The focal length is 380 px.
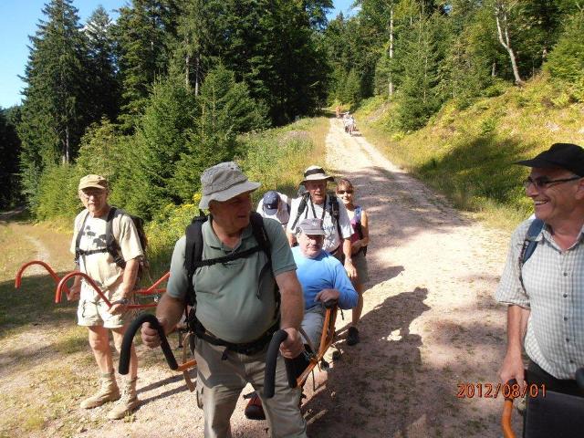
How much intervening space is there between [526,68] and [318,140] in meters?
14.1

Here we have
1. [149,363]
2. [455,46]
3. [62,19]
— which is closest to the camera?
[149,363]

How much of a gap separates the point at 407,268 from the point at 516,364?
534 cm

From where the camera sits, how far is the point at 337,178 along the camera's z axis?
1443 centimetres

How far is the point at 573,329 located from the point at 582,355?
0.13m

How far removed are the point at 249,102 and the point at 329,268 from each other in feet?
93.5

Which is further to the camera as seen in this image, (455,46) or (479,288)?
(455,46)

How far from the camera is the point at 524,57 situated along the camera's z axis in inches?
936

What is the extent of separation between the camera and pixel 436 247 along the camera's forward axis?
8.19 meters

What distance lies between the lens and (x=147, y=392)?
410 cm

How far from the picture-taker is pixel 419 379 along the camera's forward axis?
3.98 metres

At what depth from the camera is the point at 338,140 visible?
1019 inches

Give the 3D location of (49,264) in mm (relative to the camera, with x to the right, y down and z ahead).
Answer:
(-10470, 1952, 16422)

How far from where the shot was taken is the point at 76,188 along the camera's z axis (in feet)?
99.4

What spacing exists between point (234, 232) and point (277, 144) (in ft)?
68.5

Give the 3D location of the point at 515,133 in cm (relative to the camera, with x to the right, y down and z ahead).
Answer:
(984, -376, 1677)

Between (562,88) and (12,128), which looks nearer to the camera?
(562,88)

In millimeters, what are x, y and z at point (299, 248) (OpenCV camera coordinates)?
(82, 312, 3998)

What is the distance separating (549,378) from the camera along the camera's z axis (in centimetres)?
206

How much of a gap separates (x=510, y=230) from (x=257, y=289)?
8.45 meters

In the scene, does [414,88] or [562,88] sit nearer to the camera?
[562,88]

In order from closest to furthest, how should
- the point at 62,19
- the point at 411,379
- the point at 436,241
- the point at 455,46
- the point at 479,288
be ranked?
the point at 411,379 < the point at 479,288 < the point at 436,241 < the point at 455,46 < the point at 62,19

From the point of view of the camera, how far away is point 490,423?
3293 millimetres
